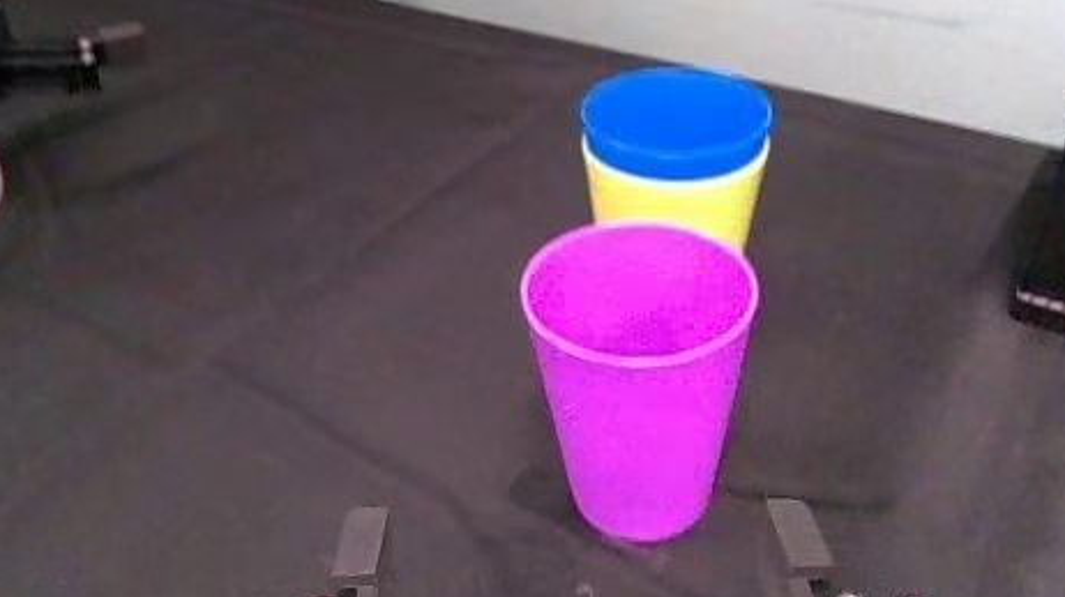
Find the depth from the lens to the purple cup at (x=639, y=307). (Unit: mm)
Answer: Depth: 285 mm.
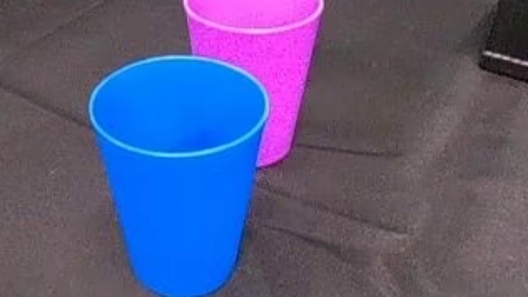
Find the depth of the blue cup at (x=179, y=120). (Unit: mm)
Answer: Depth: 272 mm.
